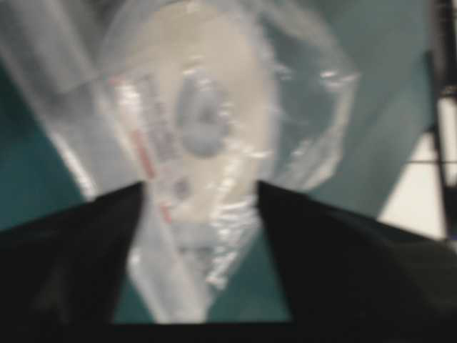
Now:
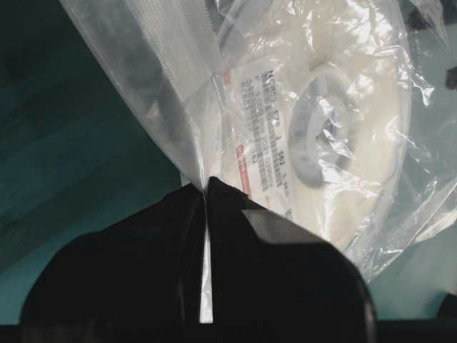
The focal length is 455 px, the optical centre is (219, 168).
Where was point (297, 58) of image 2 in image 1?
[176, 61]
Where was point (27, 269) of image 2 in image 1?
out of view
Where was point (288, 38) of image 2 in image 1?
[168, 47]
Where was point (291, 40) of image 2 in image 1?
[170, 48]
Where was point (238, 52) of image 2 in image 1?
[130, 56]
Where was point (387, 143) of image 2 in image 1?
[260, 126]
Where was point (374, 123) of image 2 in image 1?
[247, 111]
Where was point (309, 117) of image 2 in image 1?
[191, 104]
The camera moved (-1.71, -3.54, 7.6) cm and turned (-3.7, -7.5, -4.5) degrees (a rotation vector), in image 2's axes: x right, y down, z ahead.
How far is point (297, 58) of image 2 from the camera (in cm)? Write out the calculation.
In image 1: (176, 61)
Lens distortion: small
Without the rotation = (176, 61) rotated by (3.7, 7.5, 4.5) degrees = (245, 29)
Disparity in x = 245 - 297 = -52 px
Pixels from centre = 245 - 219 = 26 px
Depth = (focal length * move right - pixels from centre * move ahead) / disparity = (455 * (-1.71) - 26 * 7.6) / (-52) = (-778.05 - 197.6) / (-52) = -975.65 / (-52) = 18.8 cm
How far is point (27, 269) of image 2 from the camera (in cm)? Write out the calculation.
In image 1: out of view, so can't triangulate
Depth by eye: about 13.0 cm
